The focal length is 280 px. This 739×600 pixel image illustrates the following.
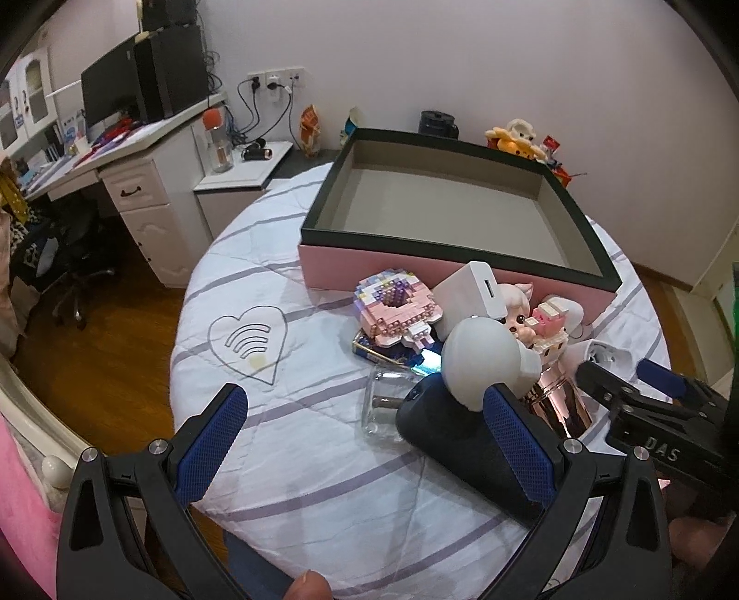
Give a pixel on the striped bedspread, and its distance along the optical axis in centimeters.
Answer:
(287, 453), 15.4 centimeters

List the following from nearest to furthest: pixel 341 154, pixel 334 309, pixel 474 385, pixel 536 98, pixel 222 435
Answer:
1. pixel 222 435
2. pixel 474 385
3. pixel 334 309
4. pixel 341 154
5. pixel 536 98

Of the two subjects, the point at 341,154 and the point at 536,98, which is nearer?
the point at 341,154

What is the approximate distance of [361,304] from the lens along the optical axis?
187 mm

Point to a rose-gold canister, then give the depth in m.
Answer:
[559,406], 0.140 m

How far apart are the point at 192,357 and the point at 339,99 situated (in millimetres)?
1148

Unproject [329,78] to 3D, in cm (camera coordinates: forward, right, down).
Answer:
(86.4, -13.2, -89.0)

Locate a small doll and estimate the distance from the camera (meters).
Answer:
[520,319], 0.180 meters

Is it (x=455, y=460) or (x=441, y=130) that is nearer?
(x=455, y=460)

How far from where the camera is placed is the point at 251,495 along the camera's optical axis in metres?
0.136

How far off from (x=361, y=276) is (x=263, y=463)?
151mm

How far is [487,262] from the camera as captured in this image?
0.190m

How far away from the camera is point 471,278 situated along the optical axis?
0.567ft

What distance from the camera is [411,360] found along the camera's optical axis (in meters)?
0.185

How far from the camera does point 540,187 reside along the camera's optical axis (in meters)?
0.334

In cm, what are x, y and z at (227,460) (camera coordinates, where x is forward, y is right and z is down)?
(14.8, -8.7, 10.1)

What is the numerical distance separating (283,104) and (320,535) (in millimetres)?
1307

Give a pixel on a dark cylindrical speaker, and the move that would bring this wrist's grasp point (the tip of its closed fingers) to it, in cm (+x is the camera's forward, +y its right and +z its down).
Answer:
[444,439], offset (0.3, 4.3, 3.7)

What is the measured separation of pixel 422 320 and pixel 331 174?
0.171 m

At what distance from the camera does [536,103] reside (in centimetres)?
80.1

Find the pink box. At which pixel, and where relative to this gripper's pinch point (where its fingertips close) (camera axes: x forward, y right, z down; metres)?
(444, 217), offset (0.168, 0.091, -0.130)

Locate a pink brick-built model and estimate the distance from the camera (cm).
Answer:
[397, 314], 17.9 cm

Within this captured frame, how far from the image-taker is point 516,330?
0.574ft
